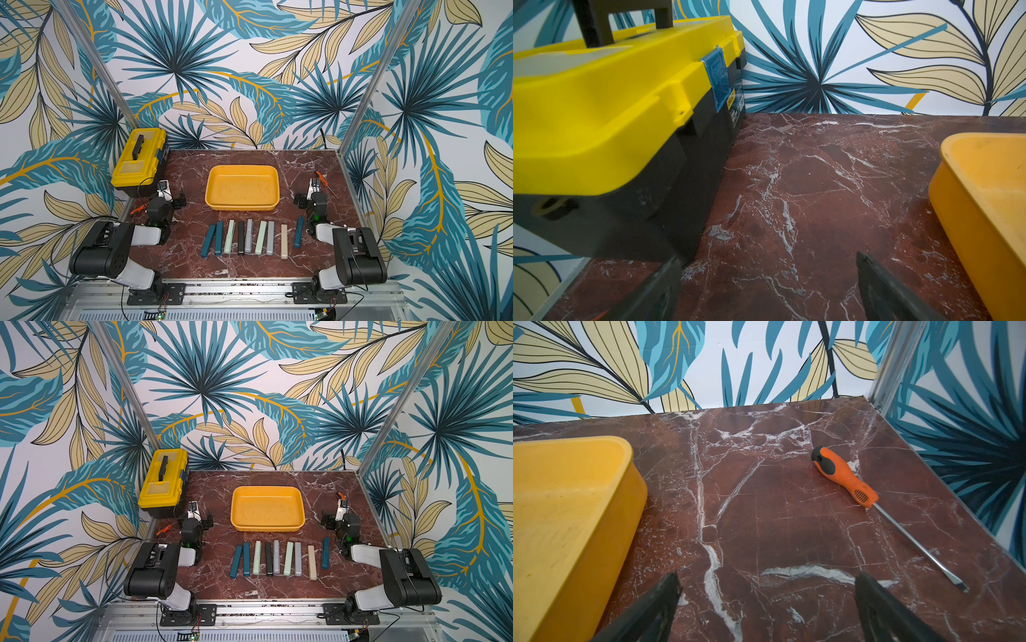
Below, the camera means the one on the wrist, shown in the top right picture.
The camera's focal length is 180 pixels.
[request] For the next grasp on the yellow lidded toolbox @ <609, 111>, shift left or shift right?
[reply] Looks like left.
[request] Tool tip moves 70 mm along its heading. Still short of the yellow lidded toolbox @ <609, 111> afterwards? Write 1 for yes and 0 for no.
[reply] 0
